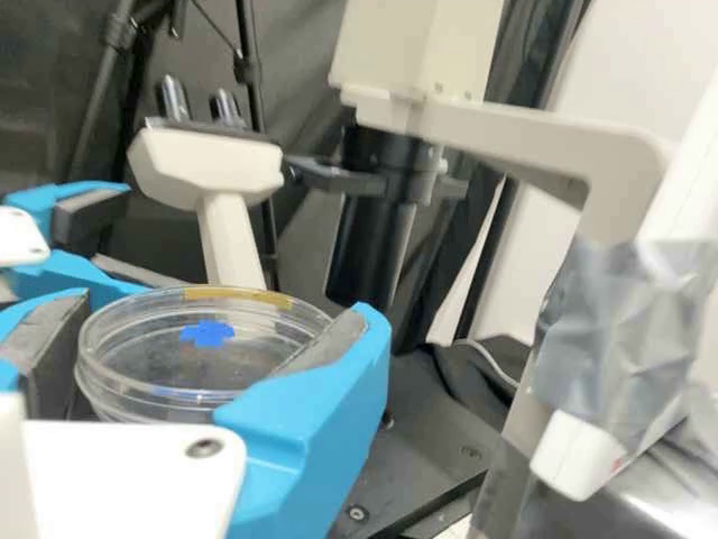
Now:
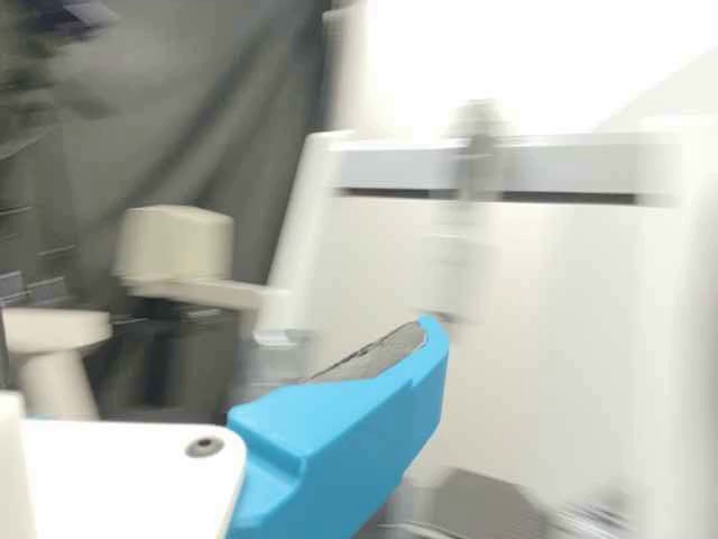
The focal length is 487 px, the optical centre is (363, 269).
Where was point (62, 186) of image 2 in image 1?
out of view
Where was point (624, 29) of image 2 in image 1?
out of view
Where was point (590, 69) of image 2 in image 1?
out of view
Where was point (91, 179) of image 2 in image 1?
out of view
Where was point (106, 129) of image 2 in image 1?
out of view
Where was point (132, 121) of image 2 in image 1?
out of view
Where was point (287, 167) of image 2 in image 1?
out of view
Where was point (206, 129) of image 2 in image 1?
out of view
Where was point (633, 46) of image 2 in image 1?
out of view
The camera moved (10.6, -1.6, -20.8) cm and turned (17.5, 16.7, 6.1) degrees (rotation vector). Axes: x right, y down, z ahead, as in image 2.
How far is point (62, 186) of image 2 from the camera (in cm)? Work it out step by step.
Match in image 1: out of view, so can't triangulate
Estimated depth: about 83.0 cm
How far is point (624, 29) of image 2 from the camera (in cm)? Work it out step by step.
Match in image 1: out of view, so can't triangulate
Estimated depth: about 60.6 cm
